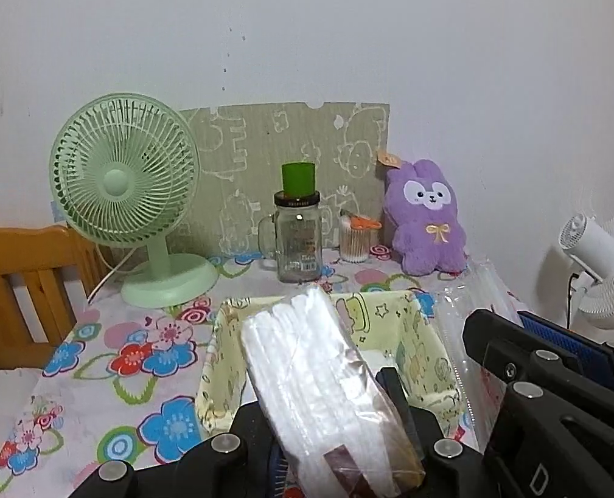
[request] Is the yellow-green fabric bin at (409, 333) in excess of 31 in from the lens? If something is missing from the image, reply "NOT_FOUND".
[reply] no
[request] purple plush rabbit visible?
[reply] yes
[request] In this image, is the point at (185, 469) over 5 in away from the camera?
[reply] no
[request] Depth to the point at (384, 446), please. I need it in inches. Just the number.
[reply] 2.6
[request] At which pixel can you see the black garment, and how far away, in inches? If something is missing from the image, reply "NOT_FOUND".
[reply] NOT_FOUND
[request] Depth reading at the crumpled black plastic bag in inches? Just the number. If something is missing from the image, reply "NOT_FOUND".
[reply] NOT_FOUND
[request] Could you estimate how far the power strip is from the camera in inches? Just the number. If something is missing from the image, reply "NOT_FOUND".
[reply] NOT_FOUND
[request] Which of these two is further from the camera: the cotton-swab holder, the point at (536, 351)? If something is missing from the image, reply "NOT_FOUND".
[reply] cotton-swab holder
